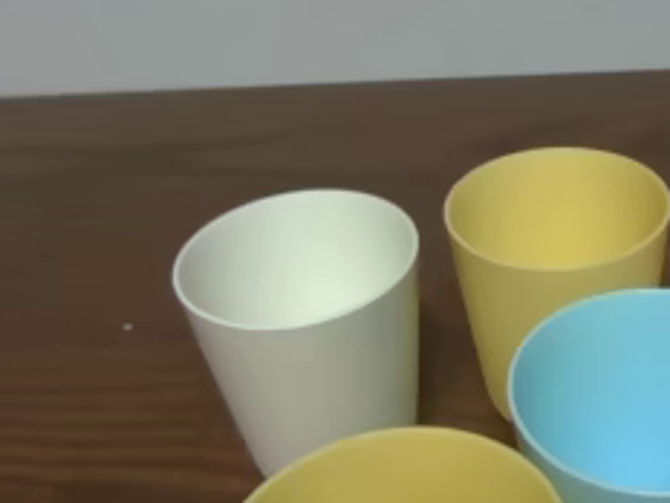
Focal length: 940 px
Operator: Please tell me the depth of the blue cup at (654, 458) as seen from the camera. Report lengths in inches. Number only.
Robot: 11.0
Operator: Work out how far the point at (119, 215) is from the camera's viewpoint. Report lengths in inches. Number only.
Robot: 20.5
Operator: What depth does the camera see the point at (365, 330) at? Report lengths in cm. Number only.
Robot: 28.4
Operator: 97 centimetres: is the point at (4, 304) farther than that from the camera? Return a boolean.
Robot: false
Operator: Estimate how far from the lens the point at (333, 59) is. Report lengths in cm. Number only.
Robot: 61.7
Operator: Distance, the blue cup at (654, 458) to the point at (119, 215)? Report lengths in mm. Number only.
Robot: 330
